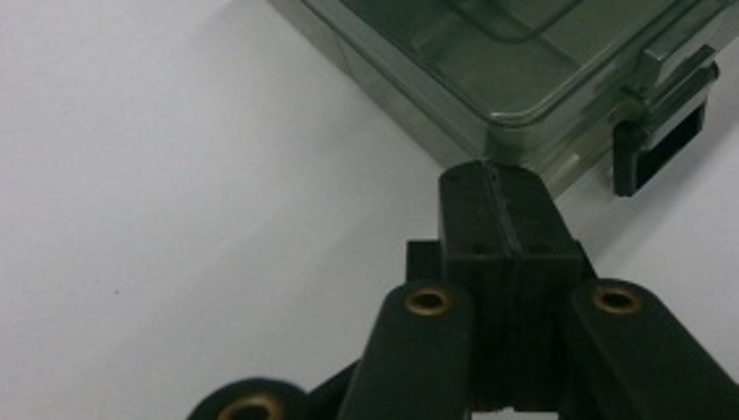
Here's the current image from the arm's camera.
From the surface at (672, 106) to the surface at (559, 198) it is 4 cm.
The camera is separated from the surface at (672, 106) by 11 cm.
Along the camera's viewing axis, the surface at (119, 402) is 14 cm out.
Looking at the surface at (242, 93) and the surface at (559, 198), the one further back is the surface at (242, 93).
The surface at (294, 53) sits 17 cm from the camera.
The camera is separated from the surface at (82, 374) by 15 cm.
